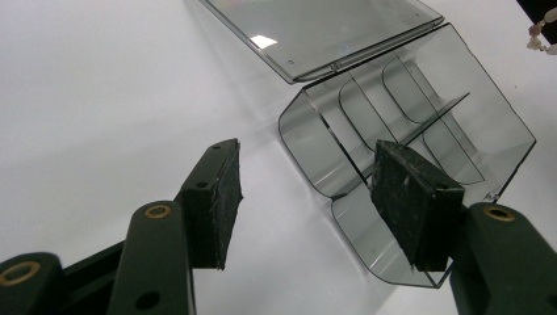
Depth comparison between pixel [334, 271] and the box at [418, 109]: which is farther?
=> In this photo, of pixel [334, 271] and the box at [418, 109], the more distant one is the box at [418, 109].
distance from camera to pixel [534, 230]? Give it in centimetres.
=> The distance from the camera to pixel [534, 230] comes out to 6.1 centimeters.
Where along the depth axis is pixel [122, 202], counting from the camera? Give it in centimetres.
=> The distance from the camera to pixel [122, 202] comes out to 13.9 centimeters.
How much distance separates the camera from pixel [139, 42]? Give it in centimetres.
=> Pixel [139, 42] sits 17.1 centimeters from the camera.
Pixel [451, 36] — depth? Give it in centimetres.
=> From the lens, pixel [451, 36] is about 24.0 centimeters away.
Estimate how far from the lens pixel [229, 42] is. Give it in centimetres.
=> The range from the camera to pixel [229, 42] is 19.7 centimeters.
